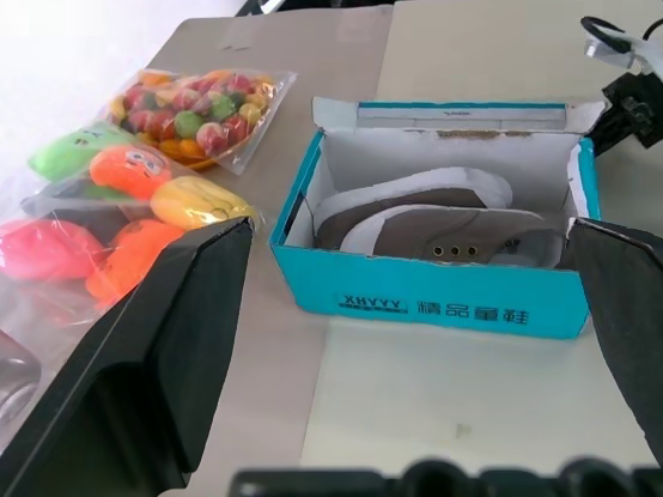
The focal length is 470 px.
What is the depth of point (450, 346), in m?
0.336
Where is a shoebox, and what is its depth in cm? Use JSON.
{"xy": [366, 144], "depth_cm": 38.6}
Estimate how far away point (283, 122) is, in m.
0.554
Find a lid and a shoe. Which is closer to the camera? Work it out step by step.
Lid: pixel (332, 114), depth ≈ 39.1 cm
Shoe: pixel (446, 186), depth ≈ 33.6 cm
Depths: 33.6 < 39.1
Closer: shoe
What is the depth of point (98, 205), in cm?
37.3
